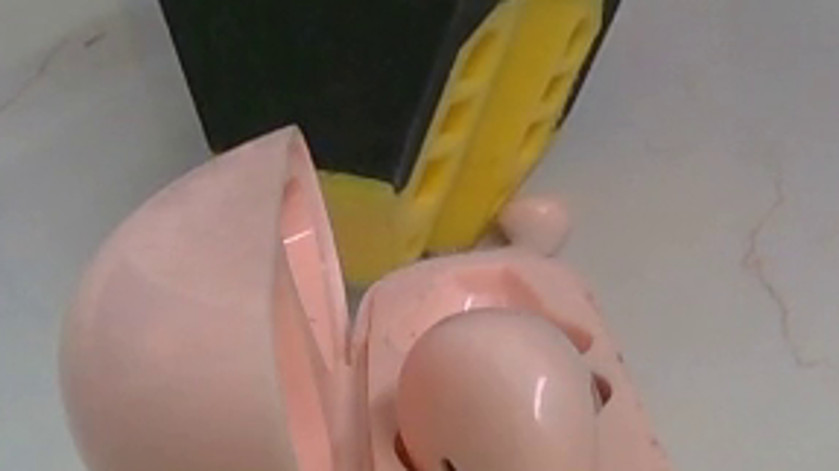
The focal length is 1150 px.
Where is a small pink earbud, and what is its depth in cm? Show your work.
Position in the image: (498, 396)
Endpoints: (399, 424), (594, 424)
Size in pixels = 594 - 399 = 195 px
Physical size ≈ 1.3 cm
Depth = focal length × physical size / size in pixels = 1150 × 1.3 / 195 = 7.7 cm
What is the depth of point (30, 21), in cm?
35.6
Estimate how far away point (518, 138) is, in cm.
23.1
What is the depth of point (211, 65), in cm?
18.9
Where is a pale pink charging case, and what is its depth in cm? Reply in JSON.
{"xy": [232, 411], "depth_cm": 6.3}
